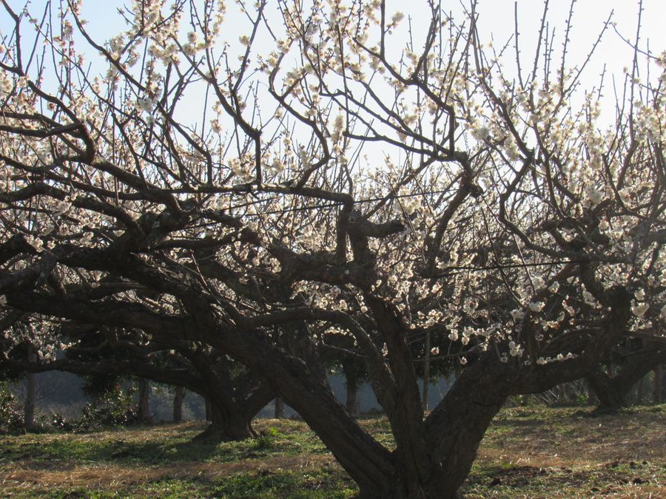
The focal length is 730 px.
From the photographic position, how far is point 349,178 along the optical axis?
206 inches

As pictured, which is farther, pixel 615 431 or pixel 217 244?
pixel 615 431

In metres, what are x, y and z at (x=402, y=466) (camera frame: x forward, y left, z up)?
(5.90, -0.57, -1.76)

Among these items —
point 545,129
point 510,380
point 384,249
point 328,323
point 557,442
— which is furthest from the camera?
point 557,442

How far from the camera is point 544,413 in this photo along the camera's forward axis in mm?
14610

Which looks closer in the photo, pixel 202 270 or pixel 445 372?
pixel 202 270

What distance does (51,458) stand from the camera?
10179 millimetres

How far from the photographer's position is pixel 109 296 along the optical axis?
296 inches

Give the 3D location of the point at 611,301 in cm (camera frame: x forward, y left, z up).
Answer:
(490, -190, -36)

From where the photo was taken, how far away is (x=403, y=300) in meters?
6.48

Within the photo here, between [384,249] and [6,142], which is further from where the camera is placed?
[384,249]

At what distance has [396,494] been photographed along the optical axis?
5.86m

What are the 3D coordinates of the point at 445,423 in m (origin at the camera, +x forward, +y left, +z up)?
(5.92, -0.92, -1.42)

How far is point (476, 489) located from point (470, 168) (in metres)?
3.58

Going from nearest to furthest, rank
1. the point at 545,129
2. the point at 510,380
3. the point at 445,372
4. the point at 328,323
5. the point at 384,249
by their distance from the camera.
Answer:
the point at 545,129, the point at 510,380, the point at 384,249, the point at 328,323, the point at 445,372

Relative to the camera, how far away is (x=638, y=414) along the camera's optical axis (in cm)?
1301

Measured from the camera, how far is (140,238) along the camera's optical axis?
486 cm

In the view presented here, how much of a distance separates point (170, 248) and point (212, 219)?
417 mm

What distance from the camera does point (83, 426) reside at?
18.9 metres

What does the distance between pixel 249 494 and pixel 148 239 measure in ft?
10.8

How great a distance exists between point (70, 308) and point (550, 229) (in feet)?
11.7

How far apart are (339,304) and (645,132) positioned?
377 cm

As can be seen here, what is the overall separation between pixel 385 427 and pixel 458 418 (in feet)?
23.1
